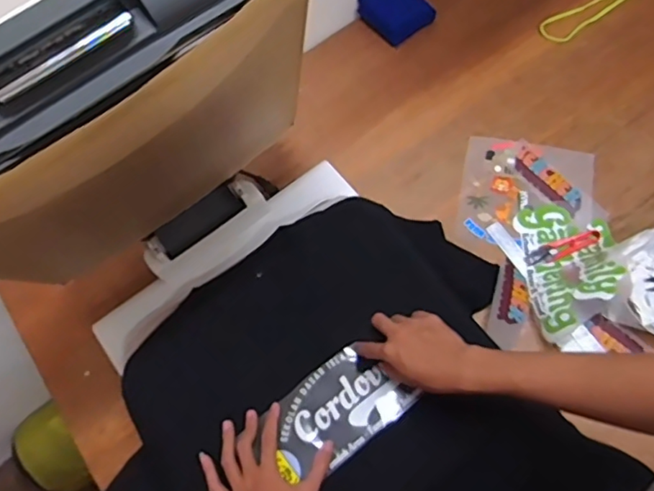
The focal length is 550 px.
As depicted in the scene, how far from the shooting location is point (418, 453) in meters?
0.748

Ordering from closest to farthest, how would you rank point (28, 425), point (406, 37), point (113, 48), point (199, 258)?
point (113, 48)
point (199, 258)
point (406, 37)
point (28, 425)

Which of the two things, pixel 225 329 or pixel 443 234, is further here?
pixel 443 234

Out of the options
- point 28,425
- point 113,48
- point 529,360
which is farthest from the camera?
point 28,425

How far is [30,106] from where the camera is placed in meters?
0.399

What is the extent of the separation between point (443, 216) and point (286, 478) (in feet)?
1.532

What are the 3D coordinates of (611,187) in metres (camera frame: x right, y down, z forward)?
(0.472, -0.096, 0.886)

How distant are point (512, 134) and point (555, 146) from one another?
7.4 centimetres

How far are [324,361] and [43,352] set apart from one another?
45.1cm

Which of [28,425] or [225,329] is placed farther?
[28,425]

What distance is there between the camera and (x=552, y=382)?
0.526 meters

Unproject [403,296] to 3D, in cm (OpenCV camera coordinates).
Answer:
(10.7, 7.0, 76.2)

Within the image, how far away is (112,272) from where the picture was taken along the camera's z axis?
0.979 meters

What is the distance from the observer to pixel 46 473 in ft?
4.695

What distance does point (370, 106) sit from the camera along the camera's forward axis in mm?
1000

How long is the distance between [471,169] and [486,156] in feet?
0.110

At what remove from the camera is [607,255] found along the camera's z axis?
31.55 inches

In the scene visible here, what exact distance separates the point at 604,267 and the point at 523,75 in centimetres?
38.8

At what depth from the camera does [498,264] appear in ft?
2.773

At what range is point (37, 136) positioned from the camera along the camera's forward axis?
41.0 centimetres

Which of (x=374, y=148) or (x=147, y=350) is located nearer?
(x=147, y=350)

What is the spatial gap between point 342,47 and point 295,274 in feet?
1.731

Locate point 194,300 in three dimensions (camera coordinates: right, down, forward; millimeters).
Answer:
(-177, 74, 761)
